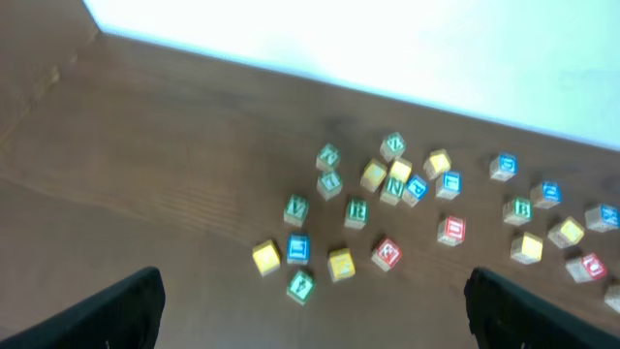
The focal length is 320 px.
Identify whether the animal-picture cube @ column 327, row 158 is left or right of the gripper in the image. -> Right.
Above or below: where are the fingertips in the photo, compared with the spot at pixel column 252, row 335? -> Above.
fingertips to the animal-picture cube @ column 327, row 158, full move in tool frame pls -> 0.025 metres right, 0.134 metres down and 0.410 metres forward.
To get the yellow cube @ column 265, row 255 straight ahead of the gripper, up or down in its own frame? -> Down.
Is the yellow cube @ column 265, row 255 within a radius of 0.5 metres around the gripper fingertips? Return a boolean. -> True
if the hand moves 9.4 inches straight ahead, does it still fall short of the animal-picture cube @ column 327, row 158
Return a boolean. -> True
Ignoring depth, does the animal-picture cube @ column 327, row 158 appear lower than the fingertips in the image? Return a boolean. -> False.
